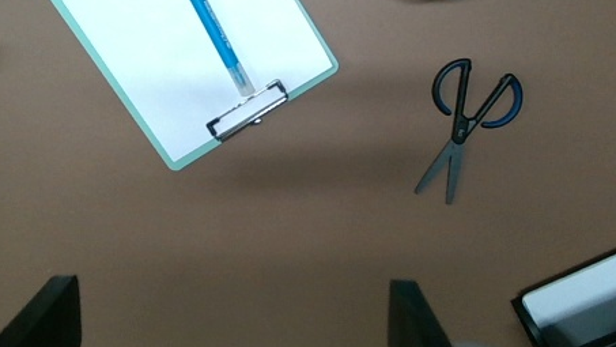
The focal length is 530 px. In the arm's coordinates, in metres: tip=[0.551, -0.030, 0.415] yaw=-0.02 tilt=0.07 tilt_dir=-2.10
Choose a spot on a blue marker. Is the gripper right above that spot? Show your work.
Blue marker: at (214, 38)
Spot straight below the gripper: (272, 90)
Offset right in the picture ≈ -0.059 m
Offset up in the picture ≈ 0.057 m
Picture right, in the arm's axes = (cos(yaw), sin(yaw)) = (cos(-0.02), sin(-0.02)) = (1.000, -0.020)
Picture up, in the arm's axes = (-sin(yaw), cos(yaw)) = (0.020, 1.000)
Move = offset right * picture right + offset up * picture up = -0.059 * (1.000, -0.020) + 0.057 * (0.020, 1.000) = (-0.058, 0.058) m
Goal = tip + move = (0.551, -0.030) + (-0.058, 0.058) = (0.493, 0.028) m
Length of the move = sqrt((-0.058)^2 + 0.058^2) = 0.082 m
Lined up (within 0.02 m)? 0.082 >= 0.02, so no
